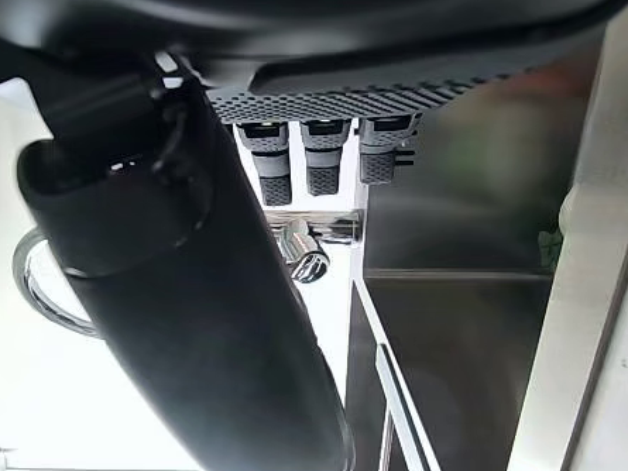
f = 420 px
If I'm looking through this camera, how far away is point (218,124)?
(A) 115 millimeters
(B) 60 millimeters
(B) 60 millimeters
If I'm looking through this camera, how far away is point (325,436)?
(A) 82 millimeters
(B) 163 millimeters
(A) 82 millimeters
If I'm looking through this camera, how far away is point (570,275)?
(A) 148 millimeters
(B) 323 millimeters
(A) 148 millimeters
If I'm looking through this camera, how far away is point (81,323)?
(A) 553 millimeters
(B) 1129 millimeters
(A) 553 millimeters
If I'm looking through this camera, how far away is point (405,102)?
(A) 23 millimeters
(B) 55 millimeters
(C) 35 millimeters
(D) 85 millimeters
(D) 85 millimeters
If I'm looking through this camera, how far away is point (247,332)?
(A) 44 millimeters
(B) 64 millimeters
(B) 64 millimeters
